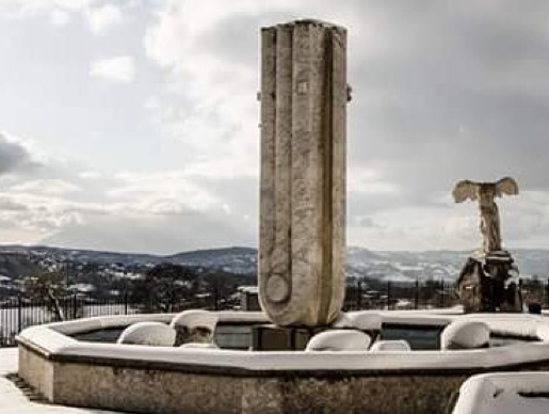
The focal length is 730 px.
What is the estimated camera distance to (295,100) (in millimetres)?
10196

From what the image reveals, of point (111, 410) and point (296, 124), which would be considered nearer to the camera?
point (111, 410)

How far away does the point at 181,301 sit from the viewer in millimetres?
31266

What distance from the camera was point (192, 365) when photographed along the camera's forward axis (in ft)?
25.4

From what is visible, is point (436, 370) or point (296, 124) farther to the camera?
point (296, 124)

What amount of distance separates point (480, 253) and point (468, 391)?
14286mm

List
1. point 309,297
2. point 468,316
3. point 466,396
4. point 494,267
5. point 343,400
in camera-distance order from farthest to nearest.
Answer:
point 494,267 > point 468,316 > point 309,297 > point 343,400 > point 466,396

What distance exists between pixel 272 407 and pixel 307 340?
8.56 ft

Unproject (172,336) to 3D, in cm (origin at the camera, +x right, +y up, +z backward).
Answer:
(-140, -178, -1001)

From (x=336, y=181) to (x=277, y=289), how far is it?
173 centimetres

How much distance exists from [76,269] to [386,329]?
99.6 ft

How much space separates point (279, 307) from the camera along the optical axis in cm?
1019

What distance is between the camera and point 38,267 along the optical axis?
1459 inches

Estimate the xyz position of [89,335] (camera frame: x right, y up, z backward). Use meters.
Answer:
(-2.92, -2.03, -11.62)

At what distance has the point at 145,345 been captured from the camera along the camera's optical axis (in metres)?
9.50

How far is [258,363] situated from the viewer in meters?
7.54

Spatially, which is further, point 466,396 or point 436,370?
point 436,370

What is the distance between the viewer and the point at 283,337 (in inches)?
402

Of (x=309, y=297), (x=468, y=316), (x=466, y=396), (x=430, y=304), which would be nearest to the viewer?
(x=466, y=396)

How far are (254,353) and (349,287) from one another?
2255cm

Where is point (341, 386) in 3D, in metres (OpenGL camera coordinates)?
(0.70, -1.87, -7.46)

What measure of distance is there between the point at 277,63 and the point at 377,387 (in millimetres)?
4999

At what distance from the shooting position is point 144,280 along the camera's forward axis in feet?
106
